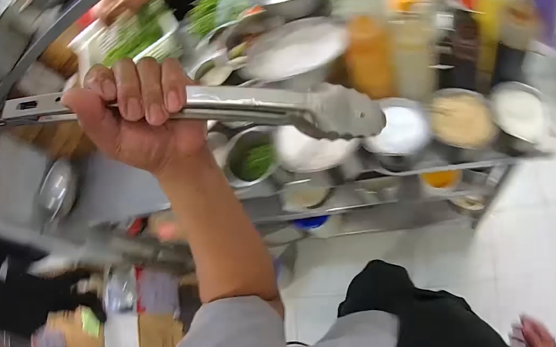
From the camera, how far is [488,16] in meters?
0.451

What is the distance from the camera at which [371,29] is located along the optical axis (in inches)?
19.26

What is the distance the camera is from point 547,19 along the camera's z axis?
385mm

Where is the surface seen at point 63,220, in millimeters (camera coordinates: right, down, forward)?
(-836, 142, 1060)

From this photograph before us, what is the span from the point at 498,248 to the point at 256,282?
1.197 metres

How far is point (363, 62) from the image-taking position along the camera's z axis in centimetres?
51.3

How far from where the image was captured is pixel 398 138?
0.542 metres

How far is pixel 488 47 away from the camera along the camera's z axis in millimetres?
465

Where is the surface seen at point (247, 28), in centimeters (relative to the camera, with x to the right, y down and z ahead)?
(-8.4, -34.7, 73.3)

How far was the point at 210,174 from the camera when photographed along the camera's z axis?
0.297 metres

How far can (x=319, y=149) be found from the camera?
0.544 metres

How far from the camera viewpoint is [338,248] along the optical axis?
4.730 feet

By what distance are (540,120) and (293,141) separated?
45.7 centimetres

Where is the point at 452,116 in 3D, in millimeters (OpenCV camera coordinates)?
(287, -105, 491)
